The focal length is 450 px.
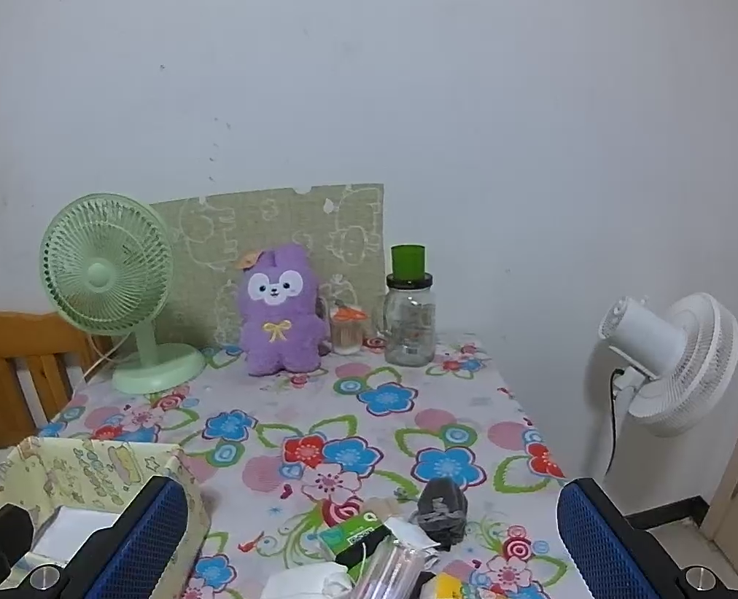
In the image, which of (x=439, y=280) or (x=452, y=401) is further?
(x=439, y=280)

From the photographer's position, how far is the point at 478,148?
2.507ft

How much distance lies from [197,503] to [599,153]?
877mm

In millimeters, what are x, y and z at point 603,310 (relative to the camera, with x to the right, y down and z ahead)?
(497, 13, 863)

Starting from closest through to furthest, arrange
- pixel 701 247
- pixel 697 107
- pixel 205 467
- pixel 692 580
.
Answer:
1. pixel 692 580
2. pixel 205 467
3. pixel 697 107
4. pixel 701 247

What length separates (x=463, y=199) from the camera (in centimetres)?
79.0

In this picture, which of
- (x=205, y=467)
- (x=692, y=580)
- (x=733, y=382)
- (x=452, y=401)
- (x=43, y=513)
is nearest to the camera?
(x=692, y=580)

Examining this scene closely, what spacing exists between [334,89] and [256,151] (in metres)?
0.17

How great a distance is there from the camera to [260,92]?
717mm

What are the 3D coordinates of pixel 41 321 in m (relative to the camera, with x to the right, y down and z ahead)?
(-0.683, 0.024, 0.756)

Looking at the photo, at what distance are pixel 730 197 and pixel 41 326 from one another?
157.0 cm

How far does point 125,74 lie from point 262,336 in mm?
567

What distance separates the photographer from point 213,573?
0.32 meters

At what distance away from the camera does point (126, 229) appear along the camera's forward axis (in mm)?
559

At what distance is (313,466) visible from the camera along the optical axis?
0.47 m

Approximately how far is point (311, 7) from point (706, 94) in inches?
33.71

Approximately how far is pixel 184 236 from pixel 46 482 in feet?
1.71

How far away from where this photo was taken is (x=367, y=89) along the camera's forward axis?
2.384 ft

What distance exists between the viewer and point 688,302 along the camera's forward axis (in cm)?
71.9

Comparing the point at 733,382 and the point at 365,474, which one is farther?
the point at 733,382

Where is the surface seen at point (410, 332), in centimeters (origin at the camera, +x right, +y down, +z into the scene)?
(6.4, 5.2, 70.1)

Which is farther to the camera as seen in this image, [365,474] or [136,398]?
[136,398]

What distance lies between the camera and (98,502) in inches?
14.28
